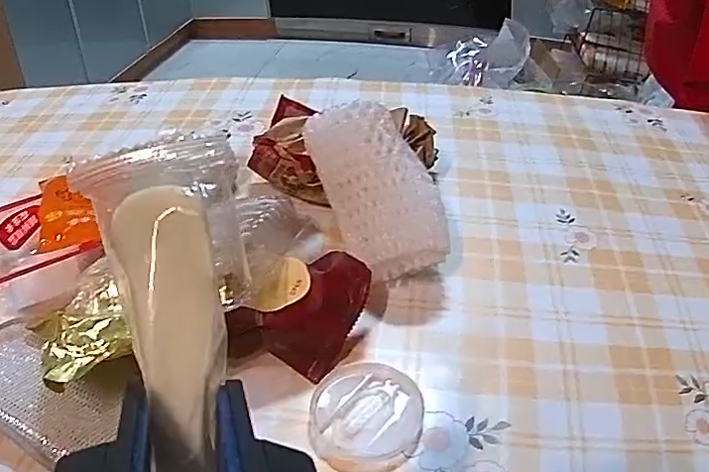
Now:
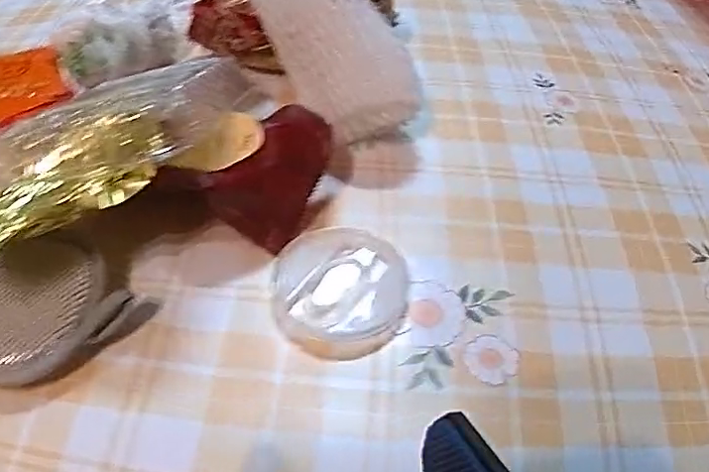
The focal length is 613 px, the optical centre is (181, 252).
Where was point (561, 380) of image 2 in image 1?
out of view
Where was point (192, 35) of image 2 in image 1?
[252, 166]
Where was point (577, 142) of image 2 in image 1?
[588, 279]
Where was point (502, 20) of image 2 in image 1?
[533, 151]
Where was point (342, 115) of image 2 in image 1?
[380, 260]
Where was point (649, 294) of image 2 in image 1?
[633, 425]
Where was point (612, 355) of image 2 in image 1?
out of view
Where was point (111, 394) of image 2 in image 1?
out of view
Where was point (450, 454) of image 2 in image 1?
on the gripper
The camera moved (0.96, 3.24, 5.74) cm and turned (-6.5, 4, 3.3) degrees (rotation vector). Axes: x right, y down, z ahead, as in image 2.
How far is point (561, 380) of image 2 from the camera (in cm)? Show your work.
Match in image 1: out of view, so can't triangulate
Depth by eye: about 22.7 cm
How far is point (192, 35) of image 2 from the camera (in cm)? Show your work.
Match in image 1: (252, 166)
Lens distortion: too large to triangulate
Depth by eye: about 43.9 cm
